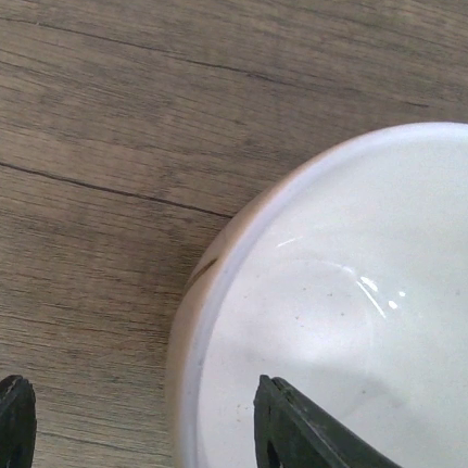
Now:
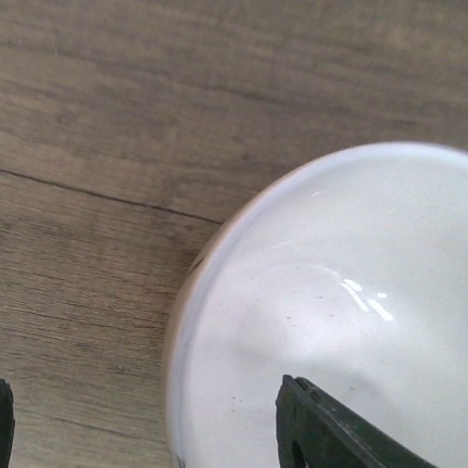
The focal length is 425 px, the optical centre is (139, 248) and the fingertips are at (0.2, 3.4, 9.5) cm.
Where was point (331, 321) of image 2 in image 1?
[343, 321]
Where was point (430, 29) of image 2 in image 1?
[443, 4]
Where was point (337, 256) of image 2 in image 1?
[350, 251]
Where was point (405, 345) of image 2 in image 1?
[423, 345]
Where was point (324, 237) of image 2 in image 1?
[339, 230]
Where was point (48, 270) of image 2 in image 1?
[33, 270]
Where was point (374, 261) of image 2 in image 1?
[391, 255]
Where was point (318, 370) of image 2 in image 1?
[328, 373]
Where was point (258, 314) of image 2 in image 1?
[267, 315]
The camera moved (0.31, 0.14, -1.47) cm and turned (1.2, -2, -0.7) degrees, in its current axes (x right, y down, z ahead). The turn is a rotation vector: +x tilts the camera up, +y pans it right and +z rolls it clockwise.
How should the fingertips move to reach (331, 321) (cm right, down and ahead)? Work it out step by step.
Same point in image 1: (343, 321)
Lens distortion: small
With the camera's turn undone = (343, 321) rotated by (-1.2, 2, 0.7) degrees = (361, 334)
Shift in x = 361 - 331 = 30 px
Pixels from centre = 361 - 139 = 222 px
Depth = (focal length * move right - pixels from centre * move ahead) / shift = (425 * 0.31 - 222 * (-1.47)) / 30 = (131.75 - (-326.34)) / 30 = 458.09 / 30 = 15.3 cm
Right of the camera = (x - centre x) * depth / focal length = (331 - 139) * 15.3 / 425 = 6.9 cm
Down from the camera = (y - centre y) * depth / focal length = (321 - 248) * 15.3 / 425 = 2.6 cm
From the fingertips = (right, down, depth) - fingertips = (6.9, 2.6, 15.3) - (0.2, 3.4, 9.5) = (6.7, -0.8, 5.8) cm
Between the fingers? no
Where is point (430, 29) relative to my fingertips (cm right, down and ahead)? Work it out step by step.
Same point in image 1: (443, 4)
Lens distortion: small
With the camera's turn undone = (443, 4) rotated by (-1.2, 2, 0.7) degrees = (465, 13)
Shift in x = 465 - 430 = 35 px
Pixels from centre = 465 - 139 = 326 px
Depth = (focal length * move right - pixels from centre * move ahead) / shift = (425 * 0.31 - 326 * (-1.47)) / 35 = (131.75 - (-479.22)) / 35 = 610.97 / 35 = 17.5 cm
Right of the camera ≈ 12.2 cm
Down from the camera ≈ -9.1 cm
From the fingertips = (right, down, depth) - fingertips = (12.2, -9.1, 17.5) - (0.2, 3.4, 9.5) = (12.0, -12.5, 8.0) cm
Between the fingers? no
